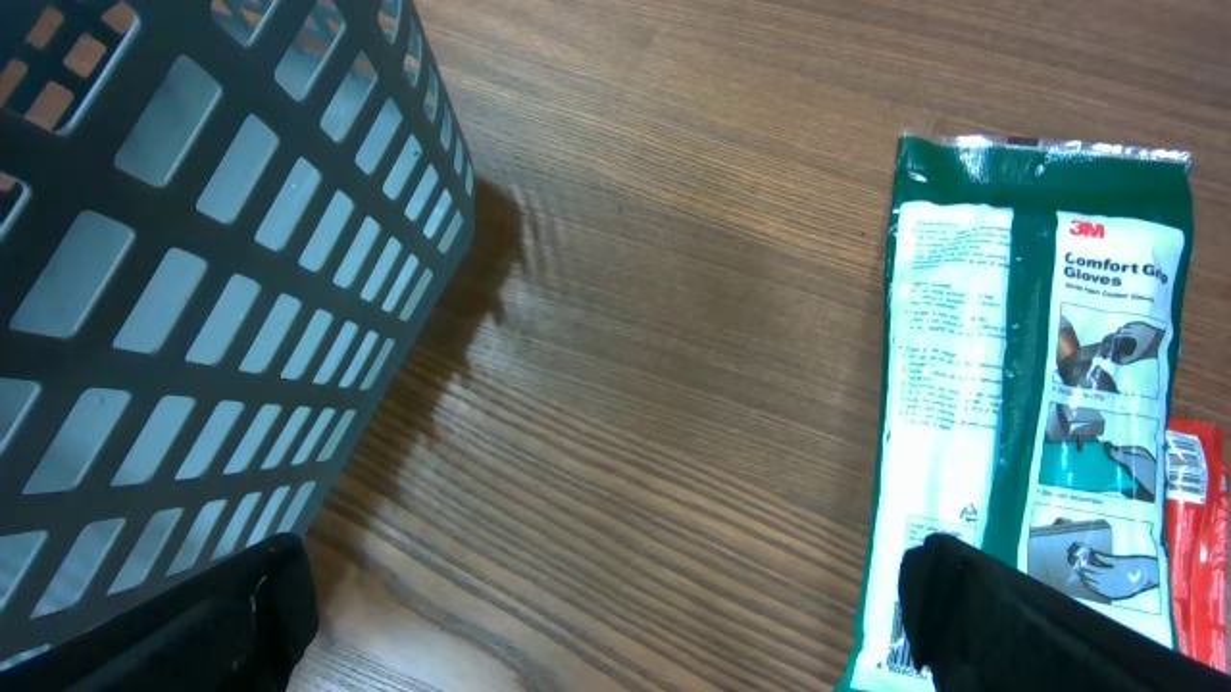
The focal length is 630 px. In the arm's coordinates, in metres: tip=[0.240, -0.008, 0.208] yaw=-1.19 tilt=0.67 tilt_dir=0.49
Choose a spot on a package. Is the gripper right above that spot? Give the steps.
Package: pixel (1041, 229)
Spot straight below the gripper: (650, 509)
Gap right in the picture ≈ 0.191 m
Gap up in the picture ≈ 0.136 m
Picture right, in the arm's axes = (cos(yaw), sin(yaw)) = (cos(-1.19), sin(-1.19)) = (0.372, -0.928)
Picture up, in the arm's axes = (-sin(yaw), cos(yaw)) = (0.928, 0.372)
Move = gap right × picture right + gap up × picture up = 0.191 × (0.372, -0.928) + 0.136 × (0.928, 0.372) = (0.197, -0.127) m
New position = tip + move = (0.240, -0.008) + (0.197, -0.127) = (0.437, -0.135) m
Distance to move = √(0.197² + (-0.127)²) = 0.234 m
Lined up (within 0.02 m)? 0.234 ≥ 0.02, so no
